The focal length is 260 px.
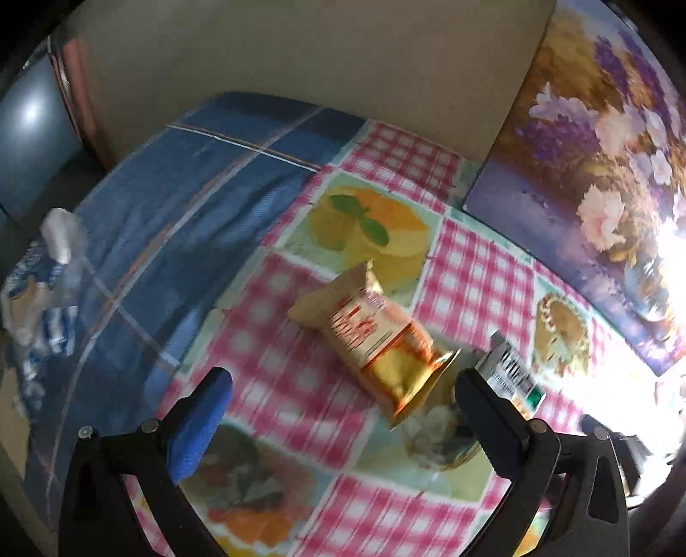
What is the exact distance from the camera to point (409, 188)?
0.858 ft

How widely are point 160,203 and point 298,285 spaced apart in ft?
0.602

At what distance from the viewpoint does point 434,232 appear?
0.238 meters

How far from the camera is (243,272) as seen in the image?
198 millimetres

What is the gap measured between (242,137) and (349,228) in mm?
200

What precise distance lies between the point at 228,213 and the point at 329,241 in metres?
0.100

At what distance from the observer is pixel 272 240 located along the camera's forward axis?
21.4cm

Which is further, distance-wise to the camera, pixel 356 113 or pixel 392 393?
pixel 356 113

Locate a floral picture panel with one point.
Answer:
(599,172)

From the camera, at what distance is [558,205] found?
195 mm

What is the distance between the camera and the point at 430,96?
0.256m

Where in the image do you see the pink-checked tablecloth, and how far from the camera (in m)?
[291, 363], 0.175 m

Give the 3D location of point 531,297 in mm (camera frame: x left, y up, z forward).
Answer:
(-199, -3, 224)

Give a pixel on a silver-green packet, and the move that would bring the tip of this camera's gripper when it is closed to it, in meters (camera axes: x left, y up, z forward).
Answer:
(509,376), offset (-0.125, -0.027, 0.029)

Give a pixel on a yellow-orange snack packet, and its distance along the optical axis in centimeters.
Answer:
(377, 338), 15.6 centimeters

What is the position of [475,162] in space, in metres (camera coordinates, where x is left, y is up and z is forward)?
(-0.187, 0.185, 0.300)

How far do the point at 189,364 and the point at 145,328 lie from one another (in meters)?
0.053

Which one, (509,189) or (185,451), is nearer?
(185,451)

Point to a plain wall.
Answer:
[300,56]

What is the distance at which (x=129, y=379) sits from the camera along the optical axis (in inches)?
5.83

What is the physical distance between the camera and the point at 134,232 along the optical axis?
0.660 ft

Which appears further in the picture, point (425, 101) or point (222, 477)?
point (425, 101)
